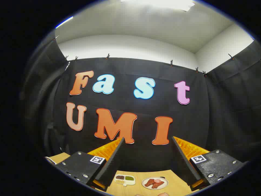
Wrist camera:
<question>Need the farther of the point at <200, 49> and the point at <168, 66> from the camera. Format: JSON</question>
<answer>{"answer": "point at <200, 49>"}</answer>
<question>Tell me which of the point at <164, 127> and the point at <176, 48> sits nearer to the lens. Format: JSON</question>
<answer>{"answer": "point at <164, 127>"}</answer>
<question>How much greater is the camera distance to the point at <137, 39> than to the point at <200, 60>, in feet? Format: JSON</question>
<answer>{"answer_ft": 1.2}</answer>
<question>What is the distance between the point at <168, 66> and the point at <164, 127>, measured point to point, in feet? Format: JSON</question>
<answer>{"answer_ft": 2.8}</answer>
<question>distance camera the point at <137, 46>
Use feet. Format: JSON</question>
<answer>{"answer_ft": 6.2}</answer>
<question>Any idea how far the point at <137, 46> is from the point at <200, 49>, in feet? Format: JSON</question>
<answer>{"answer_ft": 5.8}</answer>
